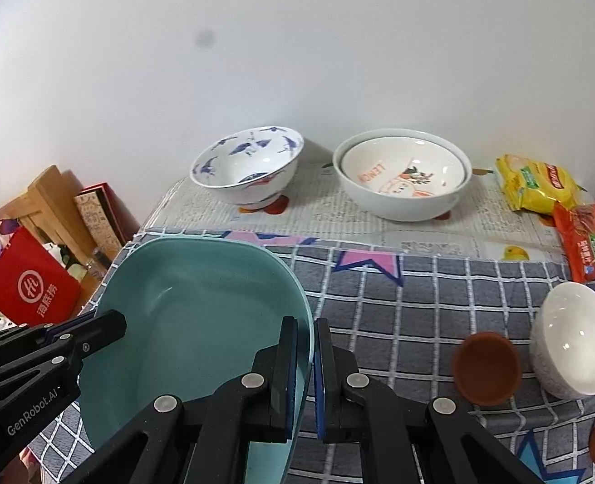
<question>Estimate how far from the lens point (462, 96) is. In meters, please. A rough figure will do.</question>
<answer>0.35</answer>
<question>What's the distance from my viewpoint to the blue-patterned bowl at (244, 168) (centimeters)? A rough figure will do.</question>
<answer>48</answer>
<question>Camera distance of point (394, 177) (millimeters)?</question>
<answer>413</answer>
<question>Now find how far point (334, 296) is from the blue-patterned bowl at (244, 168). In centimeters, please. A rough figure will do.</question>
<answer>30</answer>
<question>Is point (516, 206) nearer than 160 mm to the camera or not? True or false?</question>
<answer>False</answer>
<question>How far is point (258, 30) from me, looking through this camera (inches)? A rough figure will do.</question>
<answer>14</answer>
